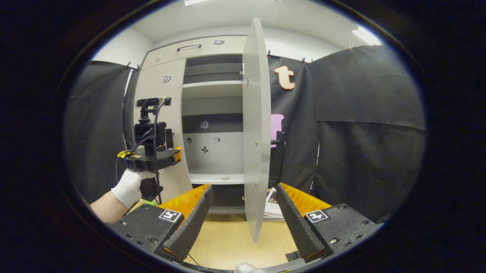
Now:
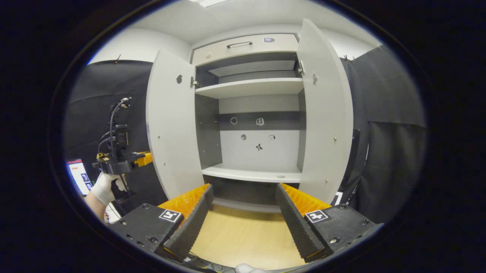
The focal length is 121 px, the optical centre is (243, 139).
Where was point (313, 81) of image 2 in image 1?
[247, 83]
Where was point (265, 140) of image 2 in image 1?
[210, 142]
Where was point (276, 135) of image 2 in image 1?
[221, 137]
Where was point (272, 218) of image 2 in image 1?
[229, 219]
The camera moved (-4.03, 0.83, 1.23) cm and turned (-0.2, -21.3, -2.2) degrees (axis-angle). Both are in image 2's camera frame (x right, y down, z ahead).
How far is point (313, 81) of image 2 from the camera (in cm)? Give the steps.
Match in image 1: (247, 83)
Lens distortion: too large to triangulate
Depth ≈ 17.0 cm
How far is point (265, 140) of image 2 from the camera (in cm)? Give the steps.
Match in image 1: (210, 142)
Lens distortion: small
Corrected for the turn = (210, 142) rotated by (0.2, 21.3, 2.2) degrees = (256, 141)
Shift in x = 256 - 265 = -9 px, too small to triangulate
Depth ≈ 47.2 cm
